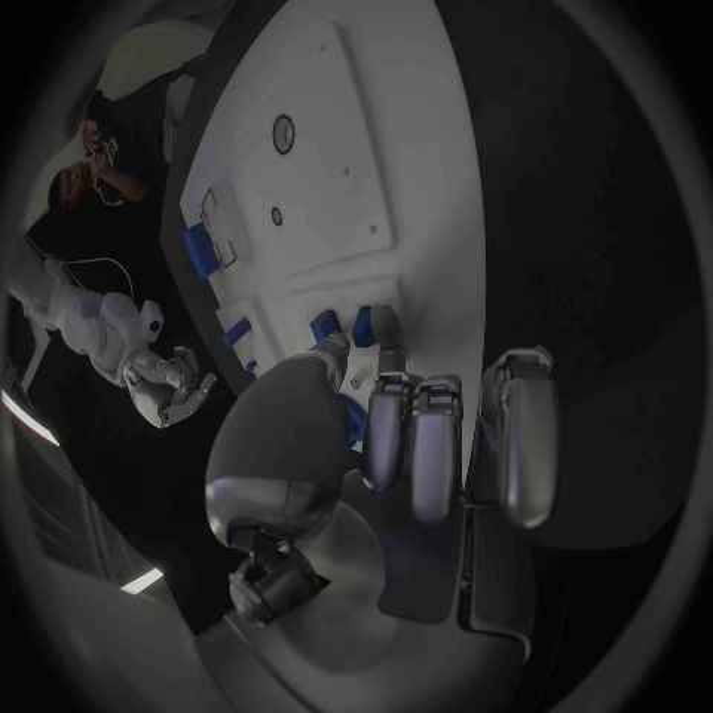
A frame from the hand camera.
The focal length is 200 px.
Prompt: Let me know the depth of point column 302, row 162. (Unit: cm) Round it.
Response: 10 cm

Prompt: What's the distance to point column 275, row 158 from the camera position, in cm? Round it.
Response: 11 cm

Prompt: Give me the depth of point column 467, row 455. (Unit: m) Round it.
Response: 0.17 m

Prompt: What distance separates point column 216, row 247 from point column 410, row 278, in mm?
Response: 232 mm

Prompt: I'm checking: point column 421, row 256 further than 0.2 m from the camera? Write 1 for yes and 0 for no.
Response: 0

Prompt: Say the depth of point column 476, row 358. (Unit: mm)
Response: 122 mm

